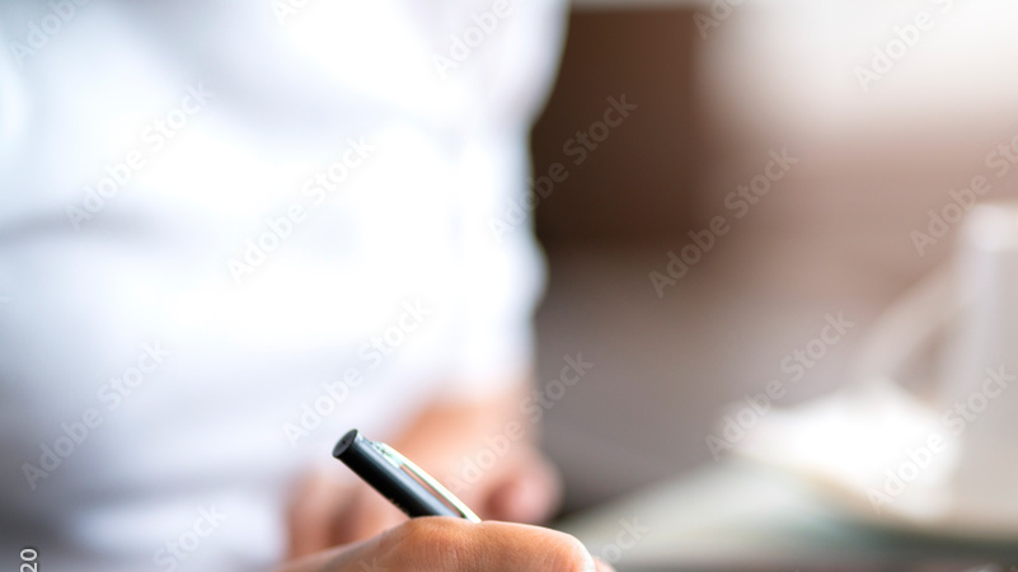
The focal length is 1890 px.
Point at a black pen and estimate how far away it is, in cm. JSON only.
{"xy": [441, 503], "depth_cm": 48.8}
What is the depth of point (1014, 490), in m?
0.708
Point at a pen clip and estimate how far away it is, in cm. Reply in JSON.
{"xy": [425, 481], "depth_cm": 48.6}
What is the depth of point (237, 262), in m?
0.765
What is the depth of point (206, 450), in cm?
76.2
